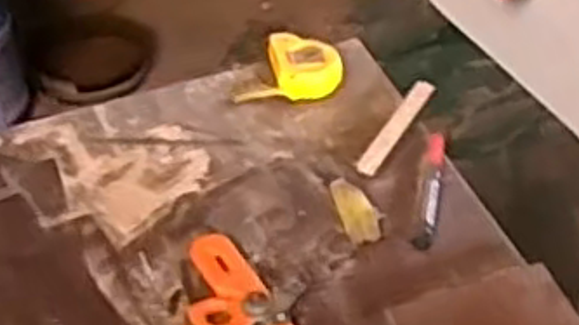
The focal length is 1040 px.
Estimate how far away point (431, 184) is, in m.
0.923
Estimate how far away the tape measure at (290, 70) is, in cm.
103.5
